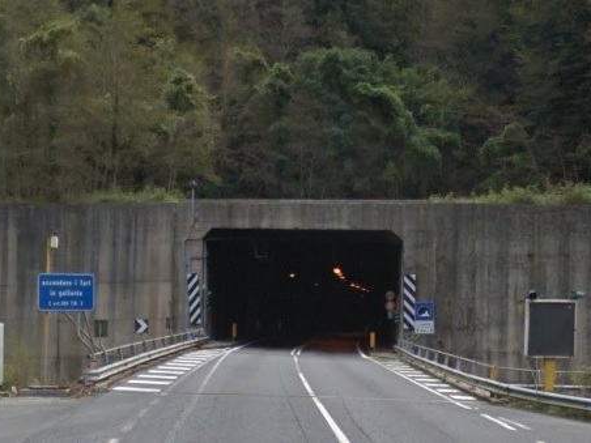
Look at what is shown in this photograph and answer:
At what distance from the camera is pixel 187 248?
179 ft

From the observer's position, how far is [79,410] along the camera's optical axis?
24597mm

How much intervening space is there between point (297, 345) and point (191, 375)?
27.5 m

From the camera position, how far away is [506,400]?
100ft

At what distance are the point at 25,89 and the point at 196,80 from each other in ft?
56.1

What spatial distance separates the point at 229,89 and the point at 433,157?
1284cm

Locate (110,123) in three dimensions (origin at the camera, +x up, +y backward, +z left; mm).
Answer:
(4450, -62686, 8396)

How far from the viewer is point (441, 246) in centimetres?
5423

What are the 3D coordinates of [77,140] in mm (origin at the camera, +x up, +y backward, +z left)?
(3602, -61359, 9672)

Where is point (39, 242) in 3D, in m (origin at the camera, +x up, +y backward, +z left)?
(-0.83, -54.57, 10.10)

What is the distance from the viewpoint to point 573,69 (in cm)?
7568

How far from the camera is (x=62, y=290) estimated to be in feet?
110

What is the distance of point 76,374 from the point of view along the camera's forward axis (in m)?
52.8

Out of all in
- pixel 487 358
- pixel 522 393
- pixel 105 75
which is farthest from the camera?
pixel 105 75

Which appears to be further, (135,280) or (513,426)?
(135,280)

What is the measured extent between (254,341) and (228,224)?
13.4 meters

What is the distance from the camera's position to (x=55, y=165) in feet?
199

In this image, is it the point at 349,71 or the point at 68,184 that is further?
the point at 349,71

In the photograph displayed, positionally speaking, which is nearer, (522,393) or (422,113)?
(522,393)

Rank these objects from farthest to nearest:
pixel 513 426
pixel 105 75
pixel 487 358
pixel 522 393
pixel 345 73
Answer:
pixel 345 73 > pixel 105 75 > pixel 487 358 > pixel 522 393 > pixel 513 426

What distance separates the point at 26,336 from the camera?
53.7m

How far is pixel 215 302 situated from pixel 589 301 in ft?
61.3

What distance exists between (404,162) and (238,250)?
11.6 m
